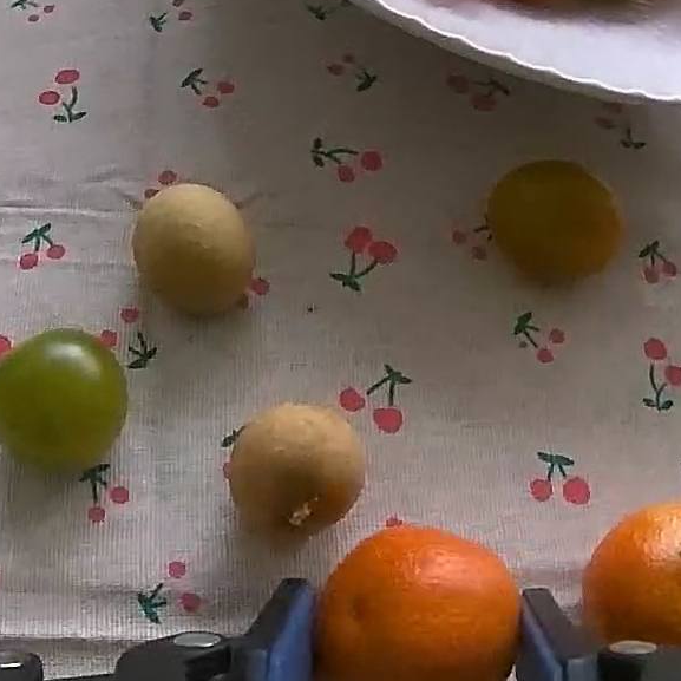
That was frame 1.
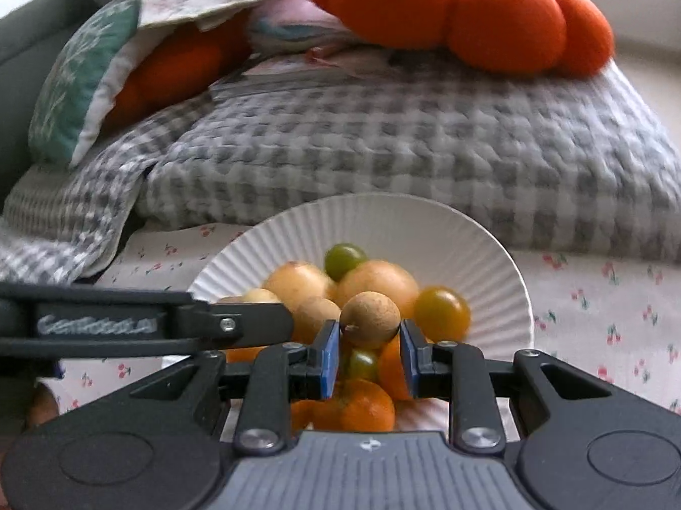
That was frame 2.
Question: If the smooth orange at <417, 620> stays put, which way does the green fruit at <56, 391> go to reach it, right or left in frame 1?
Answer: right

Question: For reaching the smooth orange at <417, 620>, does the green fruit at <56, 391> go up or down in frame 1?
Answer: down

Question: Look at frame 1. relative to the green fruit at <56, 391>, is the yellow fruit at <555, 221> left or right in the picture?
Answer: right

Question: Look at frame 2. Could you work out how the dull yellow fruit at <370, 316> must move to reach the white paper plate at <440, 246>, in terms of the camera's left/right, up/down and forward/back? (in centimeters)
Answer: 4.5cm right, 2.5cm up, 9.8cm forward

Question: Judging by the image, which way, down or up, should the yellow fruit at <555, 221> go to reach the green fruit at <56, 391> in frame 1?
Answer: down

